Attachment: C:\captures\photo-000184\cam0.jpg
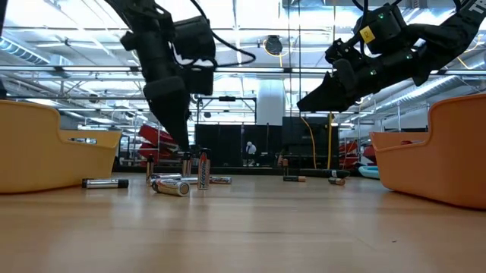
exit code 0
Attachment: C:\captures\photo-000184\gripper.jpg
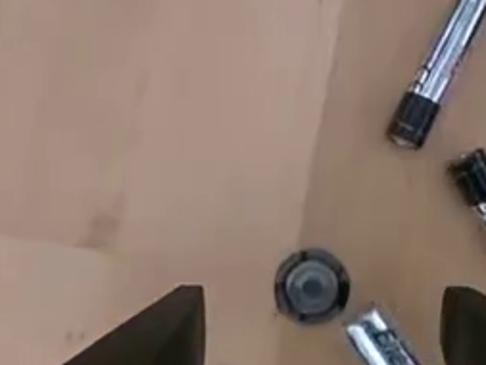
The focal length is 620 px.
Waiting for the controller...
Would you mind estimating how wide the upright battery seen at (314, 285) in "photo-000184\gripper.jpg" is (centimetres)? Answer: 1.8 cm.
